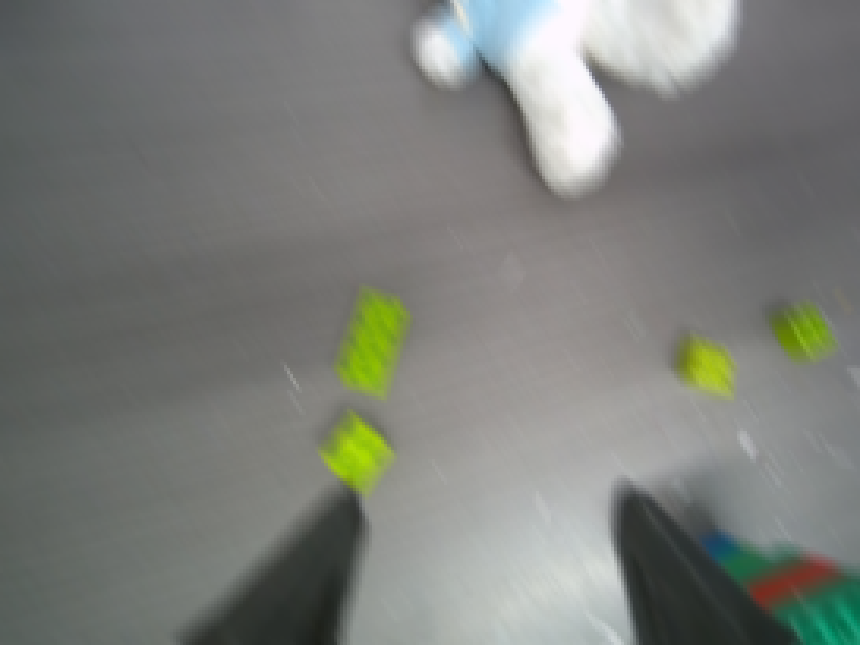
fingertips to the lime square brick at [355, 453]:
169 mm
